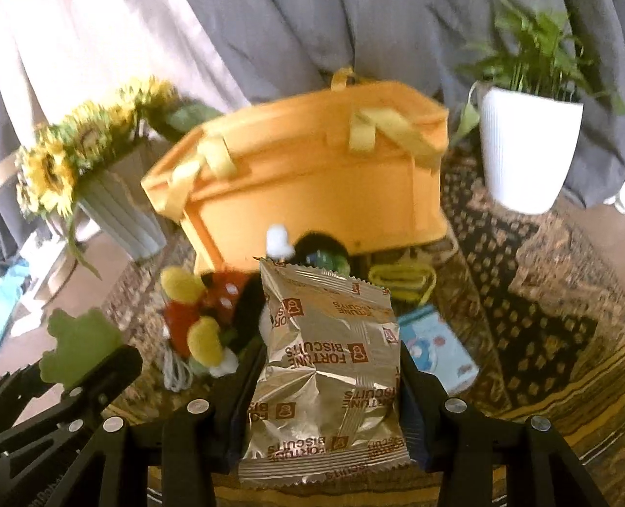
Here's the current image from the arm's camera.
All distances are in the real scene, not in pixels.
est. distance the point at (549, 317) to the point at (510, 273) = 63 mm
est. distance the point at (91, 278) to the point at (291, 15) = 542 mm
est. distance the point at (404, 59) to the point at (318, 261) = 305 mm
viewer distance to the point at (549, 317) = 203 mm
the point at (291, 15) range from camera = 319 mm
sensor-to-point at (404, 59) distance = 330 mm
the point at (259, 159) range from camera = 246 mm
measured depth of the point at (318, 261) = 250 mm
